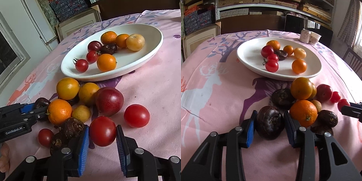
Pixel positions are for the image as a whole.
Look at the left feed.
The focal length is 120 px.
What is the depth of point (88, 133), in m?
0.115
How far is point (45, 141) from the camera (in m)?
0.162
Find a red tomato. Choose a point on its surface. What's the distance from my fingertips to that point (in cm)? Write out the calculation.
Where the fingertips would meet: at (103, 131), depth ≈ 12.9 cm
Red tomato: at (103, 131), depth ≈ 10.8 cm
Forward = object depth - fingertip depth = 10.8 - 12.9 = -2.1 cm
Right of the fingertips ≈ -0.1 cm
Down from the fingertips ≈ -0.6 cm
Straight-line distance = sqrt(forward^2 + right^2 + down^2) = sqrt((-2.1)^2 + (-0.1)^2 + (-0.6)^2) = 2.2 cm
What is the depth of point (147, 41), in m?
0.252
